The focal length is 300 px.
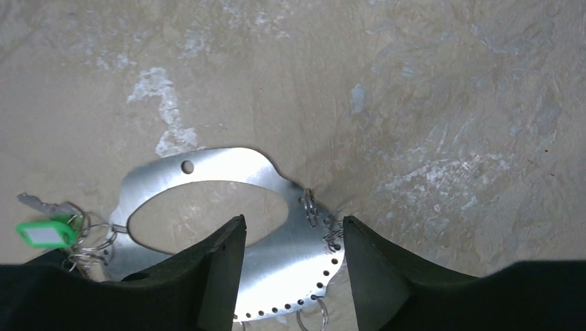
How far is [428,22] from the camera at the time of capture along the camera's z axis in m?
0.154

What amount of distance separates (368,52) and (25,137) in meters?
0.233

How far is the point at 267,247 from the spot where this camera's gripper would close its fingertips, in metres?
0.052

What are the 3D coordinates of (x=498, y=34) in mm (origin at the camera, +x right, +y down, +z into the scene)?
(101, -68, 150)

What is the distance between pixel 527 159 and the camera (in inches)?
6.24

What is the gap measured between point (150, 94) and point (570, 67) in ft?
0.753

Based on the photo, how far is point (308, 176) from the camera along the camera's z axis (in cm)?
17.8

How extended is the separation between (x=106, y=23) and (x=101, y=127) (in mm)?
64

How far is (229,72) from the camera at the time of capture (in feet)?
0.572

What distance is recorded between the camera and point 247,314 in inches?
7.97

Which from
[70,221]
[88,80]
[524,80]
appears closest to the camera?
[524,80]

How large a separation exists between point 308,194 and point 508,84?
0.121m

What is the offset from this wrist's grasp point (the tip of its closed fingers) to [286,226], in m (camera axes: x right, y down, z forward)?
(-0.006, 0.009, 0.038)

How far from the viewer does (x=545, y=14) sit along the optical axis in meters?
0.145

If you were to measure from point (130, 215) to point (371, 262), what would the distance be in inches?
6.85

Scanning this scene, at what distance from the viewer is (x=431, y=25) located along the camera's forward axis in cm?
15.4

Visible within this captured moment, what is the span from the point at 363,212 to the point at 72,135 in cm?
19.7

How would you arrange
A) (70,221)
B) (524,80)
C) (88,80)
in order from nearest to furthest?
(524,80), (88,80), (70,221)

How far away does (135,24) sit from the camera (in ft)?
0.582

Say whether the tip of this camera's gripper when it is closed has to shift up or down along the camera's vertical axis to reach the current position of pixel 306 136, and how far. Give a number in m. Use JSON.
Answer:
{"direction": "up", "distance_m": 0.045}

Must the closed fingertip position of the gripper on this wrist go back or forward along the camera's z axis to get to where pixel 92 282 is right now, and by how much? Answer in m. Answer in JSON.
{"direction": "back", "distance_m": 0.107}

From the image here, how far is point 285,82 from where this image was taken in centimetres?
17.0

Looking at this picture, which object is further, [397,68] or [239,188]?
[239,188]

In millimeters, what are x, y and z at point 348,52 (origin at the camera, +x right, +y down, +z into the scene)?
(27, -64, 162)

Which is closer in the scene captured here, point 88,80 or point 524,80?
point 524,80

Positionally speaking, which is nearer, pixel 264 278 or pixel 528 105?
pixel 528 105

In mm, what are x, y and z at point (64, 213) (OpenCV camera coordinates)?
(-166, 31, 210)
